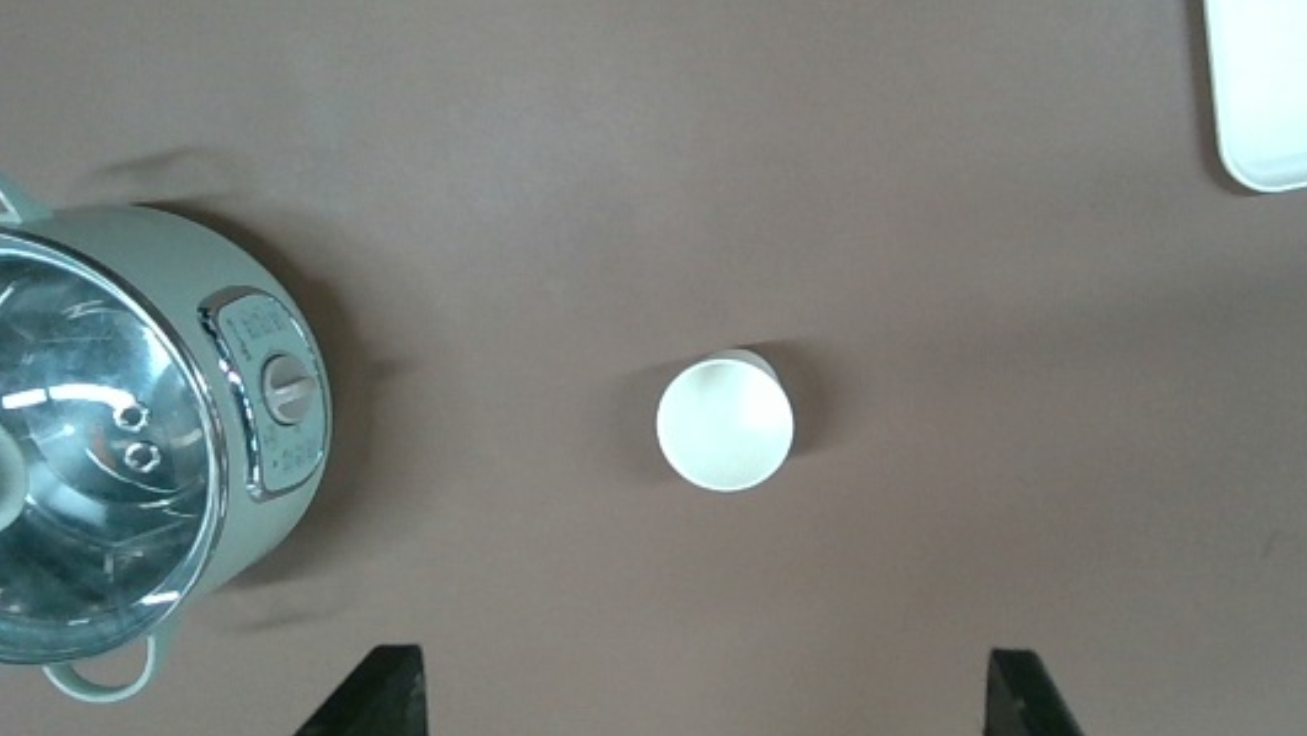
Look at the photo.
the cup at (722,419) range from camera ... 0.544 m
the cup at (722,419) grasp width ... 0.079 m
